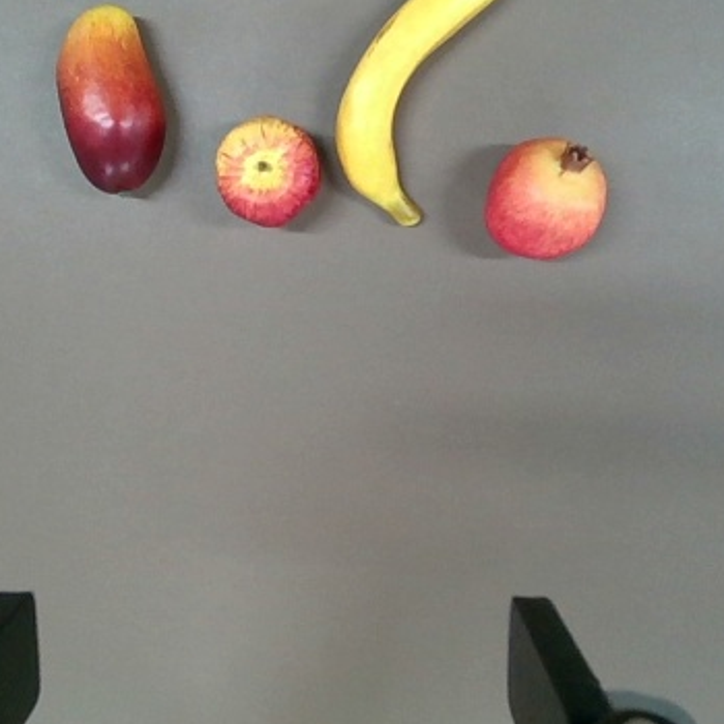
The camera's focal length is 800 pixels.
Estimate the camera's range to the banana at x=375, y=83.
approx. 52.4cm
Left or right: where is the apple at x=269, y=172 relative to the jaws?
left
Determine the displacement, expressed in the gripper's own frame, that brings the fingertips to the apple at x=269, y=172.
2.4cm left, 13.5cm up and 36.2cm forward
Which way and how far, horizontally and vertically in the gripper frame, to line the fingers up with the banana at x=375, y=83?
4.4cm right and 19.5cm up
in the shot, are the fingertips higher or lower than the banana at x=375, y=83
lower
